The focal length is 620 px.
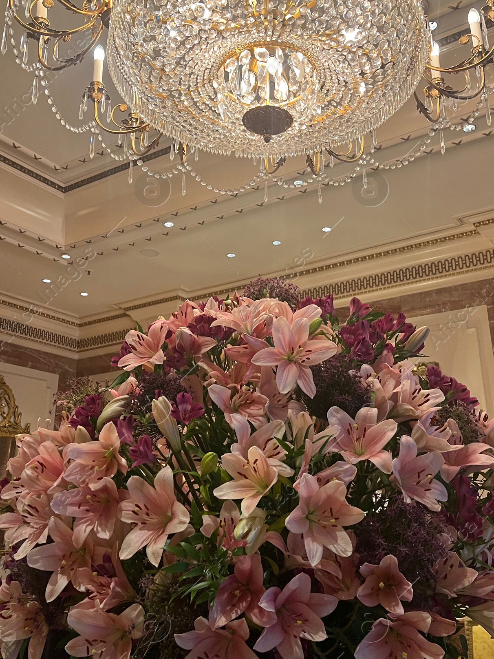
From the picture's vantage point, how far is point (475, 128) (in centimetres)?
389

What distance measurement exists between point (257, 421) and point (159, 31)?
142 cm

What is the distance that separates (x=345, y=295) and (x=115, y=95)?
2.96 meters

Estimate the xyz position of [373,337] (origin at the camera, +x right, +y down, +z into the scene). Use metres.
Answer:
(0.15, 0.01, 0.75)

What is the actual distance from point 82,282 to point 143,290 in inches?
26.6

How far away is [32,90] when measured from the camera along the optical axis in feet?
13.0

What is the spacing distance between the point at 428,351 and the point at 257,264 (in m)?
1.83

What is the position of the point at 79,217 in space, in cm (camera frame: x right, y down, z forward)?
(-147, -98, 546)

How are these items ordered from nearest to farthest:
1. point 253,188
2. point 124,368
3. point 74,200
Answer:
point 124,368 < point 253,188 < point 74,200

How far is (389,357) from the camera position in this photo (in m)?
0.74

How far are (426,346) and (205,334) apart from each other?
17.5 feet

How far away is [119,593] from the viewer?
58 centimetres

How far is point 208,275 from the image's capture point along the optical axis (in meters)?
6.40

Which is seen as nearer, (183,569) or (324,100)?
(183,569)

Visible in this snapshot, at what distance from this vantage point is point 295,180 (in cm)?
431

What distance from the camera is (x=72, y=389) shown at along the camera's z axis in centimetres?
85

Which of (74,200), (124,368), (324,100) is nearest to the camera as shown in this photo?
(124,368)

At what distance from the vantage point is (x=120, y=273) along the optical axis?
20.2 ft

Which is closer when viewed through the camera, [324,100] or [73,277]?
[324,100]

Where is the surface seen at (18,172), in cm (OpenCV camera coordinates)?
(-182, -125, 494)

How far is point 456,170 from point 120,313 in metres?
4.32

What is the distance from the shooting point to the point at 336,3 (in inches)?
63.4

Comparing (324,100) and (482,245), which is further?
(482,245)
